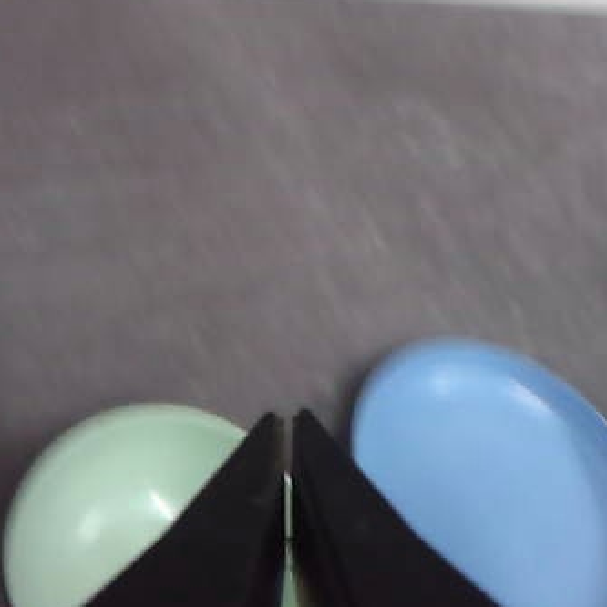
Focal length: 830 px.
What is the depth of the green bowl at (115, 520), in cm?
36.5
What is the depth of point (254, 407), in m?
0.490
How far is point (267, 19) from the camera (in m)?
0.808
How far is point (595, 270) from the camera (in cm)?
69.6
